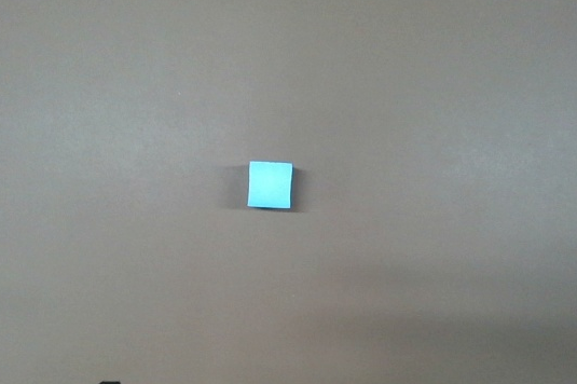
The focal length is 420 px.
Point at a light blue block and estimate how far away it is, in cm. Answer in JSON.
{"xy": [270, 177], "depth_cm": 57.2}
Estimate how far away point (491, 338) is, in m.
0.660
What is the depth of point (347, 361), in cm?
66.7
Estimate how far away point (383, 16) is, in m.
0.596
